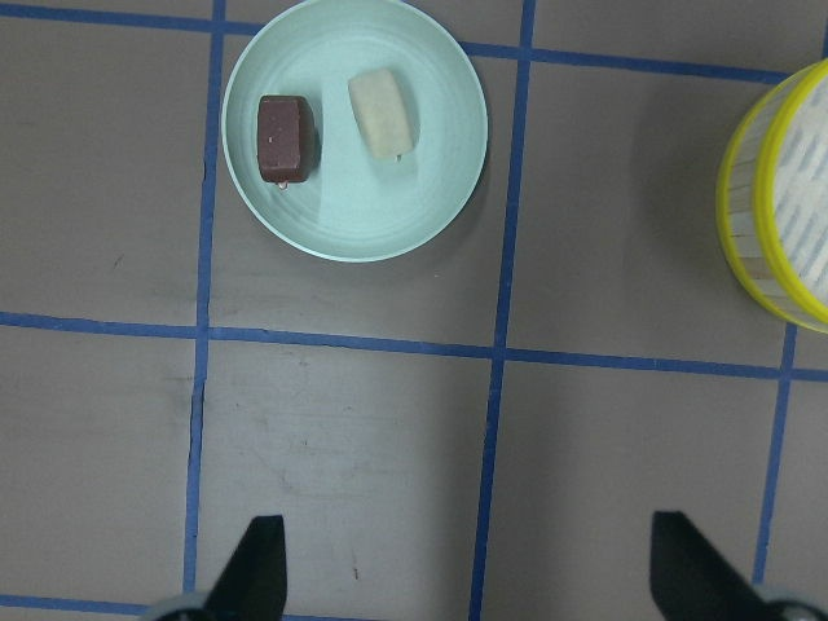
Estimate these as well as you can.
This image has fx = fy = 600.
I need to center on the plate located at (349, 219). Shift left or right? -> left
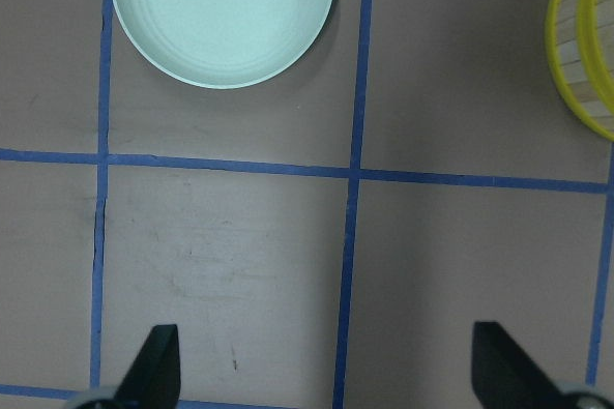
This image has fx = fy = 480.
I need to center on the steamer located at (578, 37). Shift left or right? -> right
